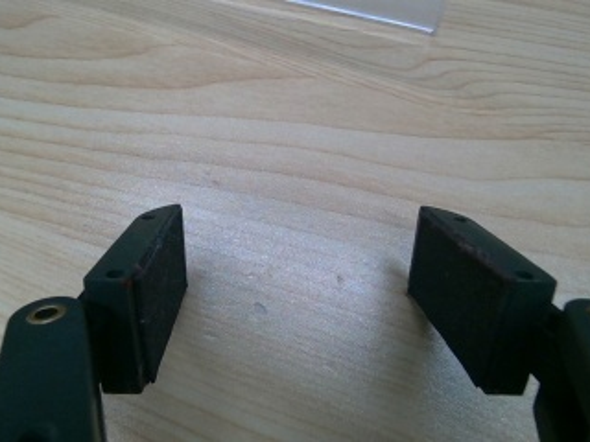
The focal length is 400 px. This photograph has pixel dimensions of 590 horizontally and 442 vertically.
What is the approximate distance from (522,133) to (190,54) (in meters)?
0.119

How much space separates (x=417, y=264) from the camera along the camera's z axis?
0.095 metres

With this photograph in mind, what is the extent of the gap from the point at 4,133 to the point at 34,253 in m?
0.049

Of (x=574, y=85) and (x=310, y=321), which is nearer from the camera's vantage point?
(x=310, y=321)

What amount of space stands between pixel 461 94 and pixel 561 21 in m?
0.065

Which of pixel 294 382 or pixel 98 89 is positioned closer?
pixel 294 382

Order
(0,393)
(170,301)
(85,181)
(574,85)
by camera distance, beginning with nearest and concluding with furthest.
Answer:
(0,393)
(170,301)
(85,181)
(574,85)

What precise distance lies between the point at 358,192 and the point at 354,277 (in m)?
0.027

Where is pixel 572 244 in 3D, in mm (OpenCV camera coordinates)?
(78, 6, 118)

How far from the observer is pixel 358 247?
4.43 inches

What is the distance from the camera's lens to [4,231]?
0.108 metres

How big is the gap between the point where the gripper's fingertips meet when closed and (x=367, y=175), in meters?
0.032

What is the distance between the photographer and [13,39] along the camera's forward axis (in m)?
0.147

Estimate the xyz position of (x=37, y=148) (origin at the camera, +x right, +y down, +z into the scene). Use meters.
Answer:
(-0.083, -0.023, 0.123)

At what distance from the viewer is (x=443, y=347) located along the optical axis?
0.101 m

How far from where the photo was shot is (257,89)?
14.0 cm

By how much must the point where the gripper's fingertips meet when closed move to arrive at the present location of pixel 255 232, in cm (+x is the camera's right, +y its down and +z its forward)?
(-1.2, -0.3, 0.0)

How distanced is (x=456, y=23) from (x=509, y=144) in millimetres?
63

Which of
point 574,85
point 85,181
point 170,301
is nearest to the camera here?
point 170,301

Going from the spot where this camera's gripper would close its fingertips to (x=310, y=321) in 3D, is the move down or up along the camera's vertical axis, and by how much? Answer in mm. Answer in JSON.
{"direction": "down", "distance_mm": 19}

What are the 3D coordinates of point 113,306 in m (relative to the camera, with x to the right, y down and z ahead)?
(-0.030, 0.014, 0.064)

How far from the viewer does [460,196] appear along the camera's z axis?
0.404ft

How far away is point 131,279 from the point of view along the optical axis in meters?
0.064

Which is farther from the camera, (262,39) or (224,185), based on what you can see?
(262,39)

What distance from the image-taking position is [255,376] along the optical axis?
94 mm

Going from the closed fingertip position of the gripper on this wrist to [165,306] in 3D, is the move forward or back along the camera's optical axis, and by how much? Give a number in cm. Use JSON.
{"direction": "back", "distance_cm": 3.4}

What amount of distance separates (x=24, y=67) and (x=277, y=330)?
0.133 m
